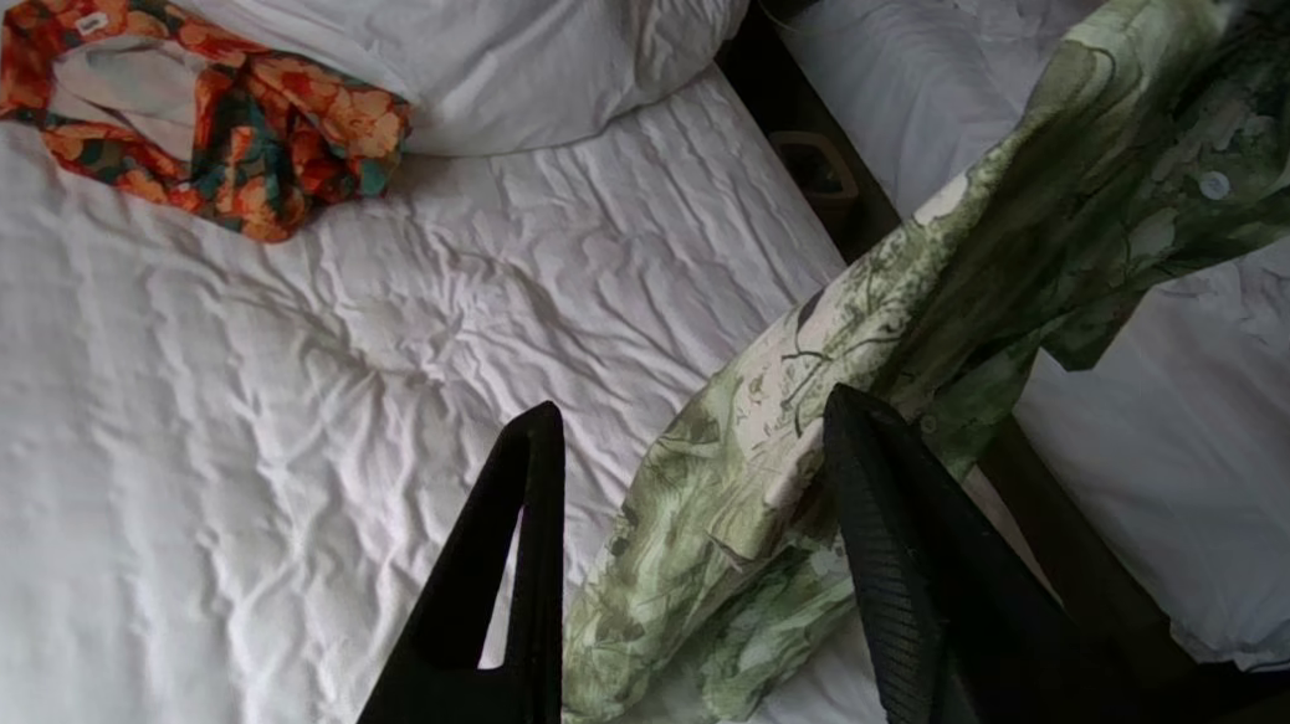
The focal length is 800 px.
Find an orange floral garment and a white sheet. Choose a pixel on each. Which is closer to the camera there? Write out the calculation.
Orange floral garment: at (300, 134), depth: about 89.5 cm
White sheet: at (167, 414), depth: about 77.4 cm
Depths: 77.4 < 89.5
Closer to the camera: white sheet
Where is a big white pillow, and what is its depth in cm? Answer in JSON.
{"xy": [515, 72], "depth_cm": 101.7}
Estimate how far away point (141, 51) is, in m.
0.892
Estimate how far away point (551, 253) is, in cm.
101.9
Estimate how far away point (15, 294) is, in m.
0.795
